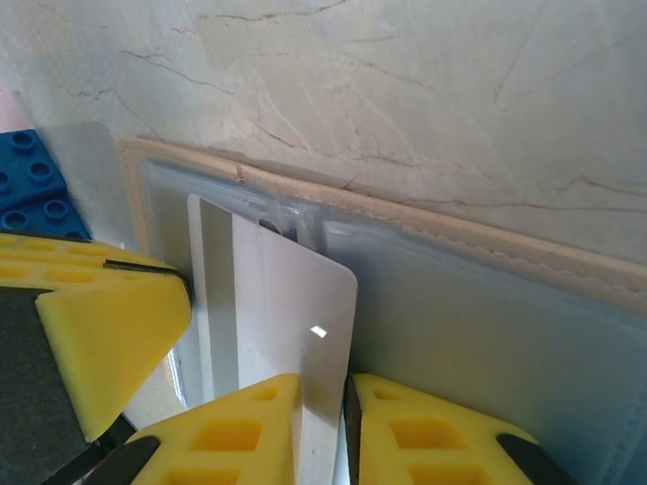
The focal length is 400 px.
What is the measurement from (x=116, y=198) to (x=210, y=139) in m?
0.07

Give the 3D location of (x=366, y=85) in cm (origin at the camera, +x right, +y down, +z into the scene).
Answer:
(0.8, -2.7, 6.7)

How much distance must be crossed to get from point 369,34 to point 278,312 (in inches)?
2.44

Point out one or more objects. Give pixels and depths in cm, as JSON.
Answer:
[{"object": "silver card", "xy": [293, 313], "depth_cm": 9.2}, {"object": "card holder", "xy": [485, 333], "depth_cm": 6.8}]

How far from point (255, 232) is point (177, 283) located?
1.30 inches

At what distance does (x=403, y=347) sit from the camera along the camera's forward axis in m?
0.08

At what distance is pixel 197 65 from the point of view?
93 millimetres

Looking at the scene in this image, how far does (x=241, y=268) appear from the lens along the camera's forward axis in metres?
0.10

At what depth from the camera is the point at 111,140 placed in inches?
5.39

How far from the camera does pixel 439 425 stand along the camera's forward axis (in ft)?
0.23

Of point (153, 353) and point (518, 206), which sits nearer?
point (518, 206)

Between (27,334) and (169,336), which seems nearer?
(27,334)

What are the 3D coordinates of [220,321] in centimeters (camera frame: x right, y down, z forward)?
(-2.9, 2.3, 11.7)

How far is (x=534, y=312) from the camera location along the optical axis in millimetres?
61

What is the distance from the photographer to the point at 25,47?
0.15 meters

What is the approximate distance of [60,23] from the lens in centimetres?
12.9

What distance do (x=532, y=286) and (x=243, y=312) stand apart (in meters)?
0.07

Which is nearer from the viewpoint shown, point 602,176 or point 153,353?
point 602,176
